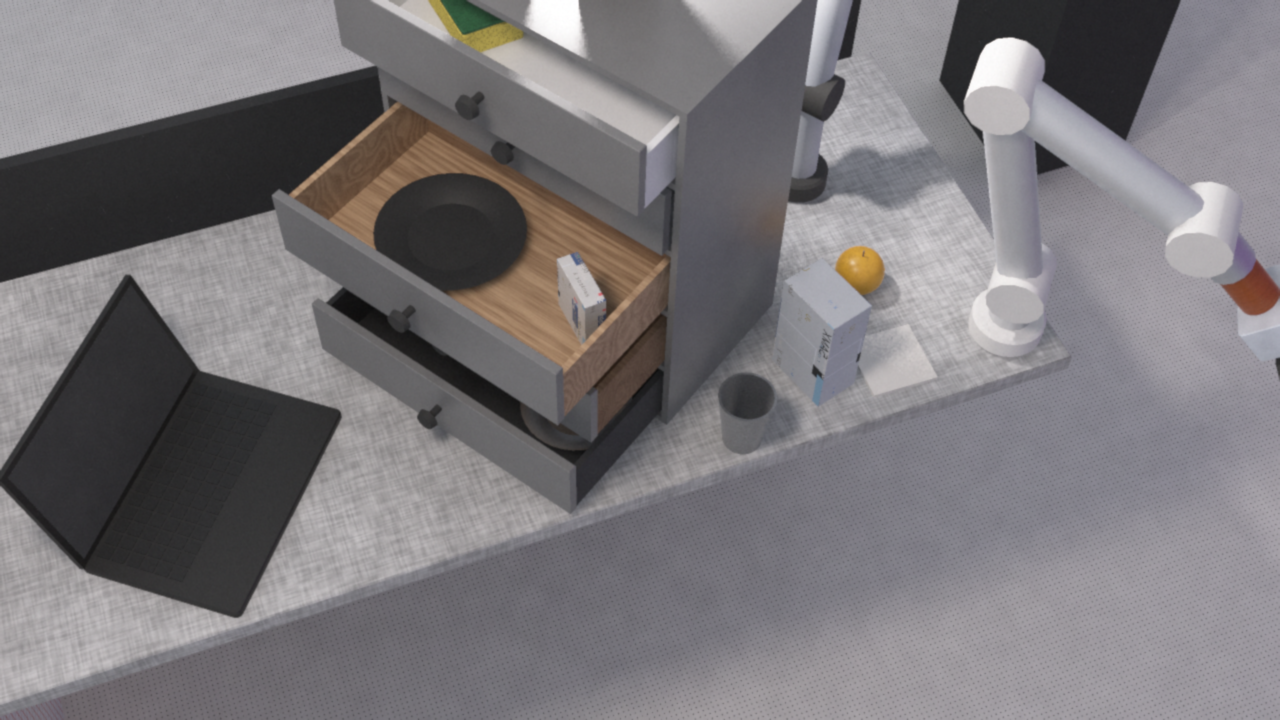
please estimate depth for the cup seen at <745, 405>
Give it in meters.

It's roughly 2.00 m from the lens.

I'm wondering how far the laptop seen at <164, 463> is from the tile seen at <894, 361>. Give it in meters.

The distance is about 0.94 m.

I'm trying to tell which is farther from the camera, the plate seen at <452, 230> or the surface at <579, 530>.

The surface at <579, 530> lies farther out.

